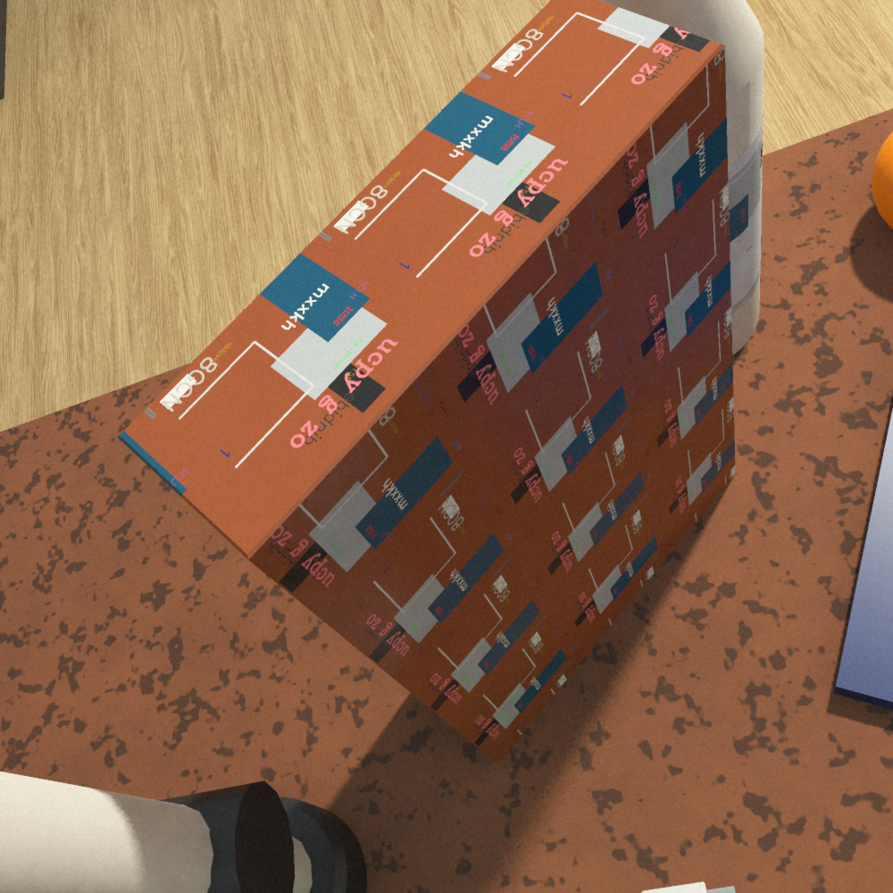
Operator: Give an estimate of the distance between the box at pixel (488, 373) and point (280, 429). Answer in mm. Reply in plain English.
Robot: Between the box at pixel (488, 373) and point (280, 429), the distance is 60 millimetres.
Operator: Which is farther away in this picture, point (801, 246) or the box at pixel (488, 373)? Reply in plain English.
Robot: Of point (801, 246) and the box at pixel (488, 373), the one sitting further away is point (801, 246).
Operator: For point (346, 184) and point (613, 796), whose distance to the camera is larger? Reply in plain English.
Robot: Between point (346, 184) and point (613, 796), the more distant from the lens is point (346, 184).
